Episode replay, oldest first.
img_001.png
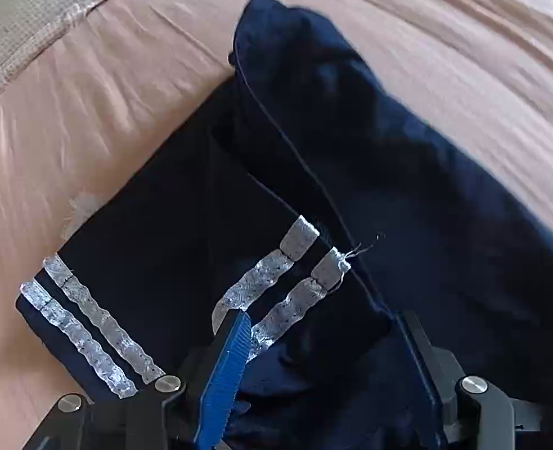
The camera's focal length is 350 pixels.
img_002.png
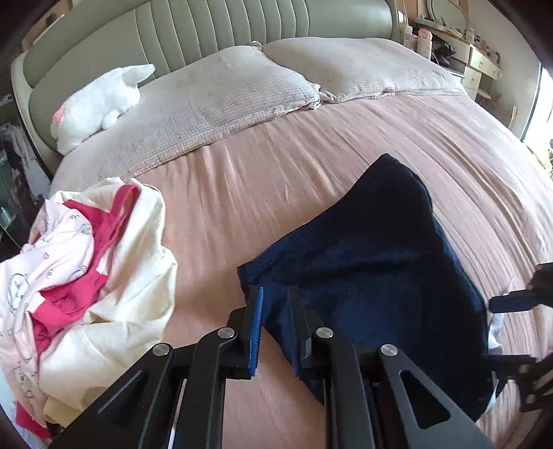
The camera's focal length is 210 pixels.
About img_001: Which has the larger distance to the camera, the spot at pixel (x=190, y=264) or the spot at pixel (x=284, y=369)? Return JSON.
{"result": "spot at pixel (x=190, y=264)"}
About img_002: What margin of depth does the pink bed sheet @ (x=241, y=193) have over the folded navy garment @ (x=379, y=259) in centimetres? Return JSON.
{"result_cm": 6.4}
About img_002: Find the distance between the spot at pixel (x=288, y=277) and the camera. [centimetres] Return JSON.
{"result_cm": 18.5}
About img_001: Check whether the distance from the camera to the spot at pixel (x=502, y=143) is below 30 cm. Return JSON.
{"result": true}
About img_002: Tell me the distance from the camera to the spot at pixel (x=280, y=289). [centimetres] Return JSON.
{"result_cm": 18.3}
